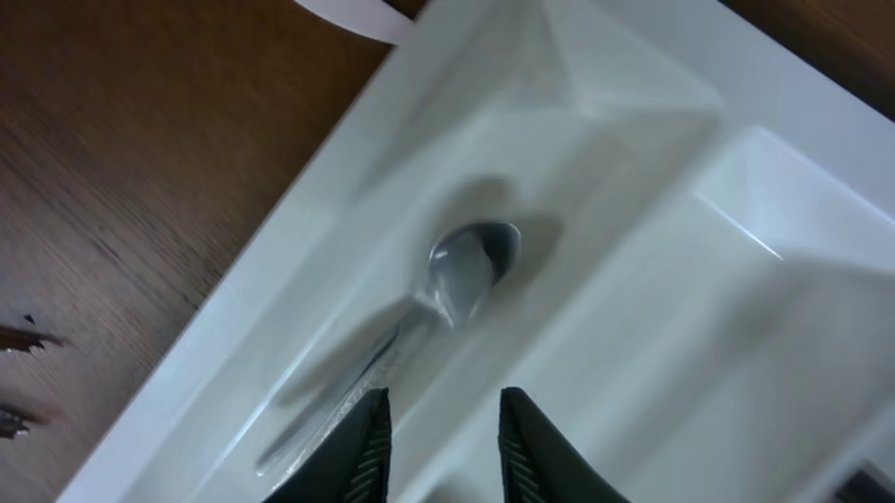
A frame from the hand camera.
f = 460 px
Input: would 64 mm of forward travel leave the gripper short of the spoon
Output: Yes
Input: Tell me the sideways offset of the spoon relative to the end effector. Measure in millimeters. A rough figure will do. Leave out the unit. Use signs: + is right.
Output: +11
